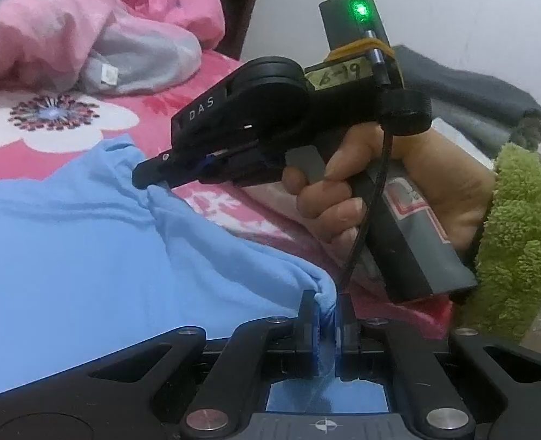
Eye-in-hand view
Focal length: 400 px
depth reading for point 95,97 - 547 mm
est. distance point 409,125 to the light blue garment at 56,263 - 213 mm
further back: the light blue garment at 56,263 or the green-cuffed fleece sleeve at 532,230 - The light blue garment
camera range to point 409,125 - 181 mm
dist point 241,409 to the green-cuffed fleece sleeve at 532,230 - 178 mm
camera range to point 241,409 - 64 mm
distant one of point 372,56, point 234,192 - Point 234,192
point 234,192 ↔ point 95,97 distance - 317 mm
